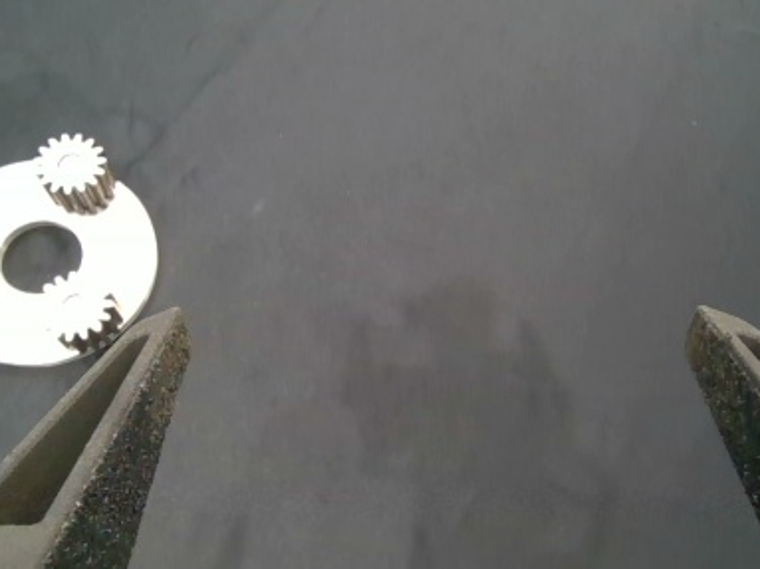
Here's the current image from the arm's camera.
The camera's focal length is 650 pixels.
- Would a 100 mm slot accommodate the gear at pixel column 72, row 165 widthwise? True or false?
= true
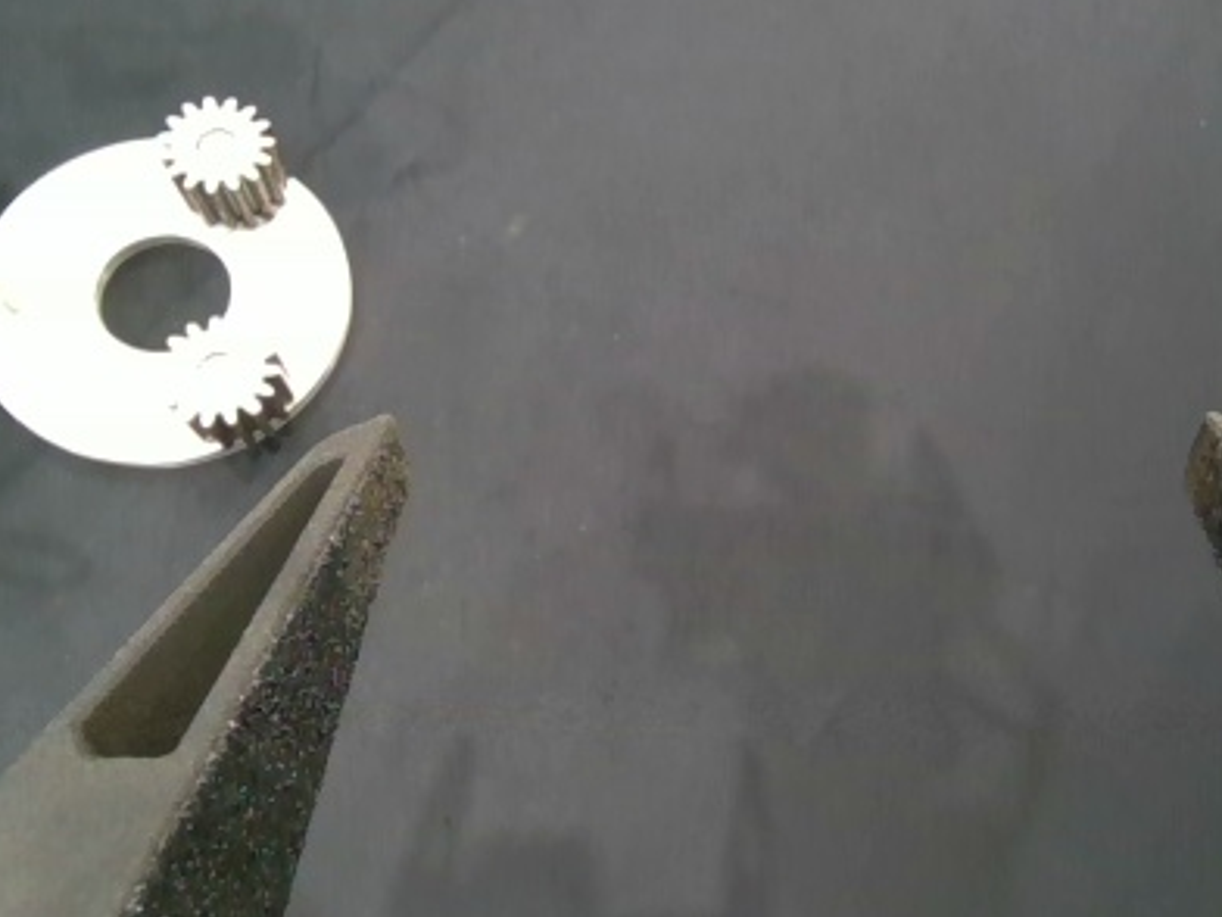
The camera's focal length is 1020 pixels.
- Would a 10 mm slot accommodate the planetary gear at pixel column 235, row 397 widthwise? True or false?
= false
